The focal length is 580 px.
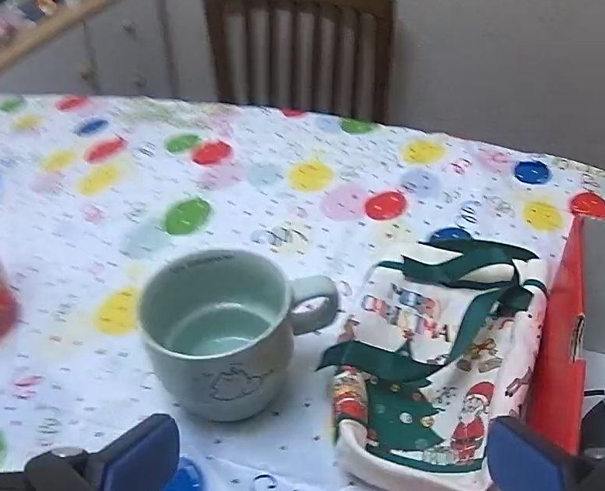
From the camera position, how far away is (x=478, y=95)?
121.9 cm

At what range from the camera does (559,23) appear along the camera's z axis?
3.486ft

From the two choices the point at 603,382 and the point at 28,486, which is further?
the point at 603,382

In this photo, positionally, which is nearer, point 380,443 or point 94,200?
point 380,443

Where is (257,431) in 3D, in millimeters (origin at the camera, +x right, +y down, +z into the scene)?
(-27, 109, 328)

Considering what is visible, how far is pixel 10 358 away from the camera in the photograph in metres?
0.381

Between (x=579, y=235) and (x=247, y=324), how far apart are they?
21.0 cm

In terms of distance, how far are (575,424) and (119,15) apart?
1.197 m

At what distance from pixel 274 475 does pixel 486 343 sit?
0.484ft

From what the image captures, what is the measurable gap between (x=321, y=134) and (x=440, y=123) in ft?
2.527

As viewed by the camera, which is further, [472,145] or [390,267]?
[472,145]

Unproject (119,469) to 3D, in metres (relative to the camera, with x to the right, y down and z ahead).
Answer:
(-0.035, 0.041, 0.099)

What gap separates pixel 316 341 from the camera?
1.248 ft

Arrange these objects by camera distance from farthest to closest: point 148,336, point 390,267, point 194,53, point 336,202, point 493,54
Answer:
point 194,53 → point 493,54 → point 336,202 → point 390,267 → point 148,336

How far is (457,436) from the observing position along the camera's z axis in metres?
0.305

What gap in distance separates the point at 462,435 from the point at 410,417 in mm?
35

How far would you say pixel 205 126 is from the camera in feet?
2.061

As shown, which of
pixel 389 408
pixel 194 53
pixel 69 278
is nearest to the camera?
pixel 389 408

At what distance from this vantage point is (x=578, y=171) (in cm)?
53.2

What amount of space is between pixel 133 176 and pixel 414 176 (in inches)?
10.73

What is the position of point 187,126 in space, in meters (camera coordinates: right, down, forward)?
(-0.130, -0.134, 0.633)

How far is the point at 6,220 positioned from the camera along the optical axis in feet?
1.705

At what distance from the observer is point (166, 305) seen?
0.340 m
